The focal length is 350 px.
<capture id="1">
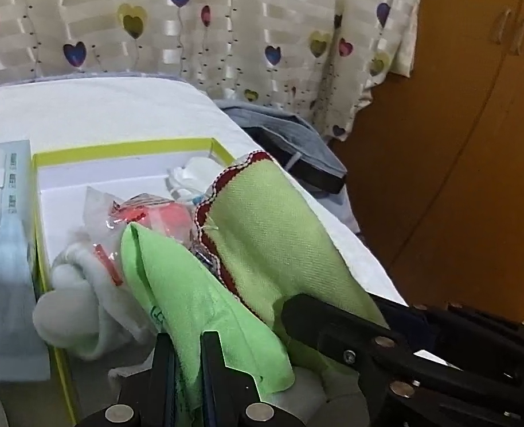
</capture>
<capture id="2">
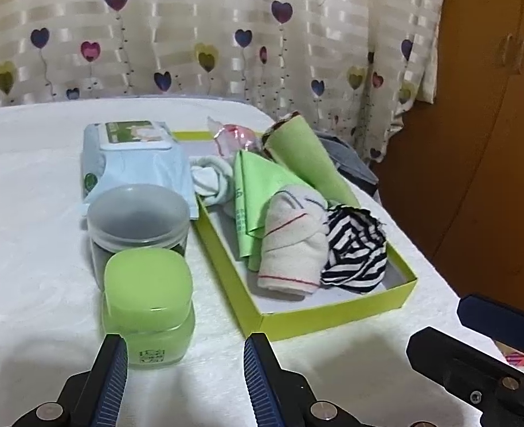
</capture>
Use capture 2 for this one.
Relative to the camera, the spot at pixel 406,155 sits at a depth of 1101 millimeters.
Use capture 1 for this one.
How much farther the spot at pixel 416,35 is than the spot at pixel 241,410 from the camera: 725 millimeters.
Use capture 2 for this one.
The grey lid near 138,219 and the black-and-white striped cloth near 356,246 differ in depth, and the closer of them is the grey lid.
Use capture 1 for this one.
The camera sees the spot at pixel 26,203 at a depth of 149 millimeters.
